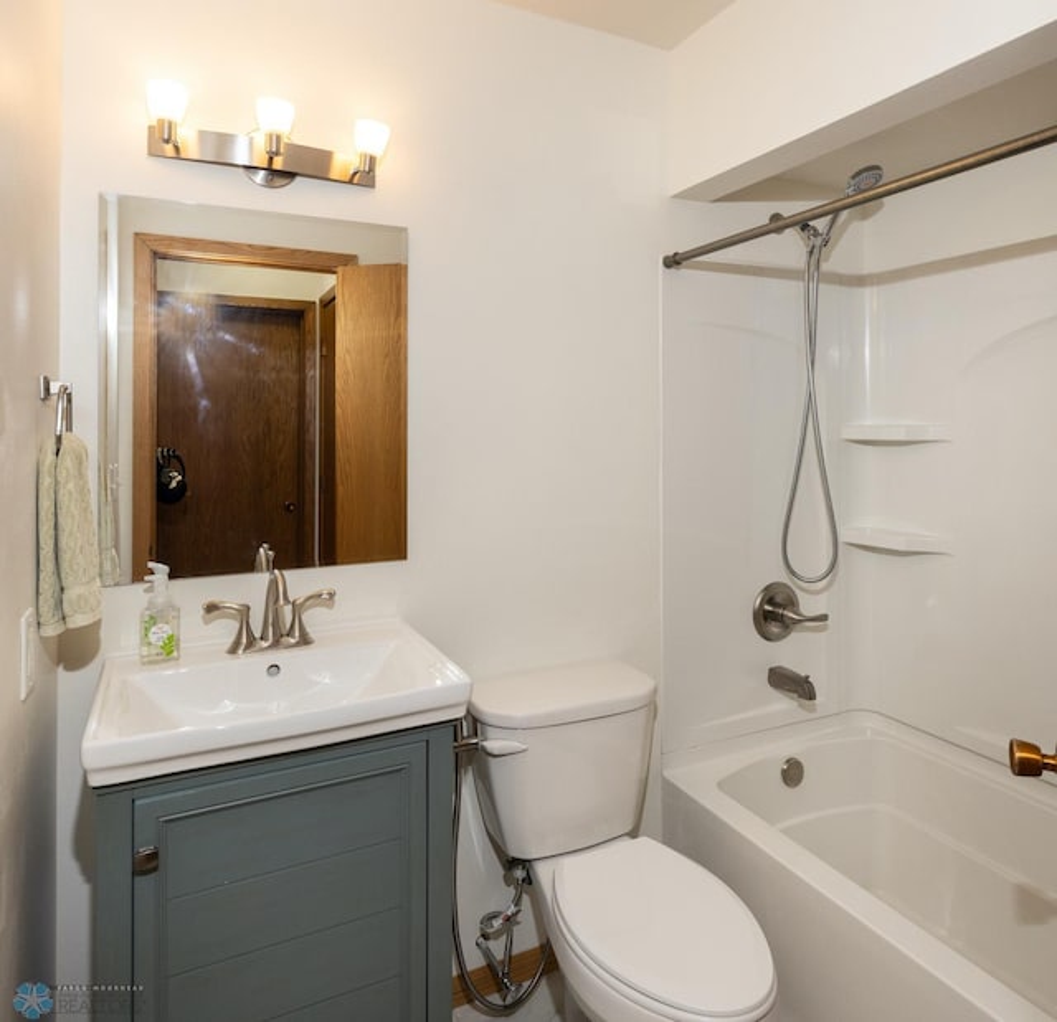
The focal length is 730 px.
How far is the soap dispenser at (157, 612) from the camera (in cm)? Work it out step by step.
Endpoints: (160, 563), (159, 662)
Real span ≈ 21.3 cm
Span in the image = √((160 - 159)² + (662 - 563)²) = 99 px
Distance = focal length × real span / span in the image = 730 × 21.3 / 99 = 157.1 cm
